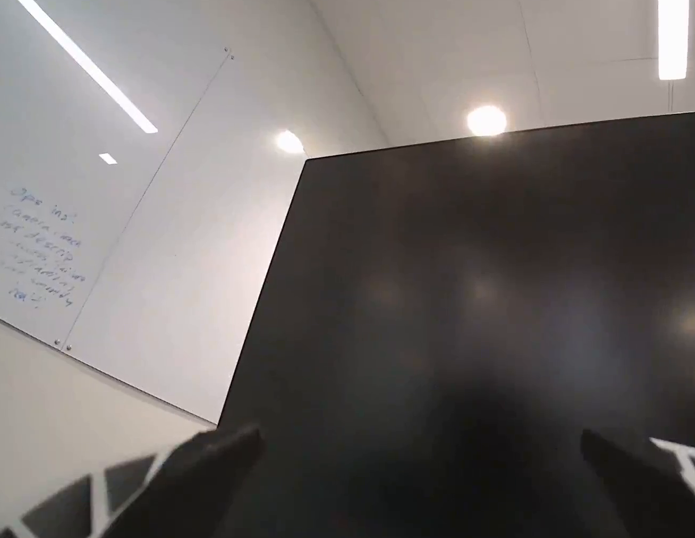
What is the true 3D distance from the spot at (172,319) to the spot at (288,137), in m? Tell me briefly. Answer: ~0.98 m
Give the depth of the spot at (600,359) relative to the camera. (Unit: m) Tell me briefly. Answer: It's 0.30 m away.
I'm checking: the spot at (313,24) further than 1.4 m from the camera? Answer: Yes.
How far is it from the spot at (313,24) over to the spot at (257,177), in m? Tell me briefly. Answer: Just about 0.86 m.
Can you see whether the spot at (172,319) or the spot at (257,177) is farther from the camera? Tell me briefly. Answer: My answer is the spot at (257,177).
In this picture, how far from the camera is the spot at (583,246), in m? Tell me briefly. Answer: It's 0.35 m away.
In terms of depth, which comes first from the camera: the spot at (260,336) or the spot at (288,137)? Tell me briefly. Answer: It looks like the spot at (260,336) is nearer.
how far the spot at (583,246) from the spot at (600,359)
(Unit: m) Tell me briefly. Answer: It comes to 0.09 m.
